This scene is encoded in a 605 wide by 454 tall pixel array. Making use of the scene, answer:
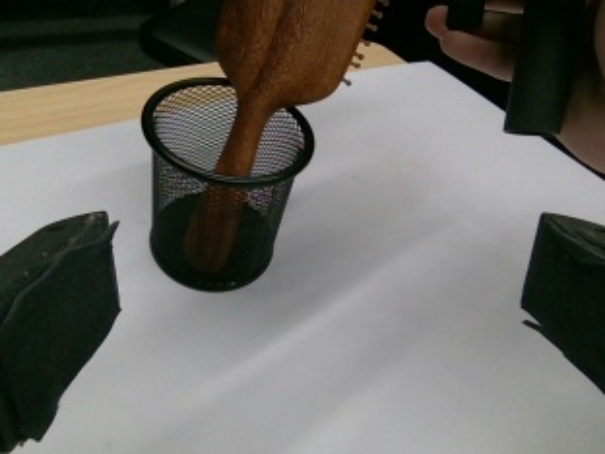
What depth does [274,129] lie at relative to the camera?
255mm

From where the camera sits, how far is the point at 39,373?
2.54 inches

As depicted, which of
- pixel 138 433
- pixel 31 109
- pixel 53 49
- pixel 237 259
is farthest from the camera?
pixel 53 49

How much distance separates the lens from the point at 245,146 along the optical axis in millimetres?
235

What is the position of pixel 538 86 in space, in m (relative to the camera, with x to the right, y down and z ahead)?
(0.107, -0.064, 0.193)

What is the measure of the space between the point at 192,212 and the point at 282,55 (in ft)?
0.299

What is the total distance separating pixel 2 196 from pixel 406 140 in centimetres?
35.4

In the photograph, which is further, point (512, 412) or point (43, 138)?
point (43, 138)

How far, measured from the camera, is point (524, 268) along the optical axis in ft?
1.159

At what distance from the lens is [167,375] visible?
0.222m

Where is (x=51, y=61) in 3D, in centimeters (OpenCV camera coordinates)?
(-87.7, -58.0, 144.0)

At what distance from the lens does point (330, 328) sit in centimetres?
26.8

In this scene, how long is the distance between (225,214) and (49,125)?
0.779 feet

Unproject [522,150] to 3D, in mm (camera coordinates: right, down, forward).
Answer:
(254, -89, 490)

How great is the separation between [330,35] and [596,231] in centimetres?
16.3

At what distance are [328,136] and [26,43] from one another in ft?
5.160

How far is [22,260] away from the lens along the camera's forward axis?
69 mm

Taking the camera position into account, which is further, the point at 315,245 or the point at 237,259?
the point at 315,245

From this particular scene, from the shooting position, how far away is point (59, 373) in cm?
7.0

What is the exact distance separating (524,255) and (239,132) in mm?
274

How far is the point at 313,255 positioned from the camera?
305 mm

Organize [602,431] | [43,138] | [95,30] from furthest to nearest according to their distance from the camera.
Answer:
[95,30], [43,138], [602,431]

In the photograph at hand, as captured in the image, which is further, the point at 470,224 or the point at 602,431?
the point at 470,224
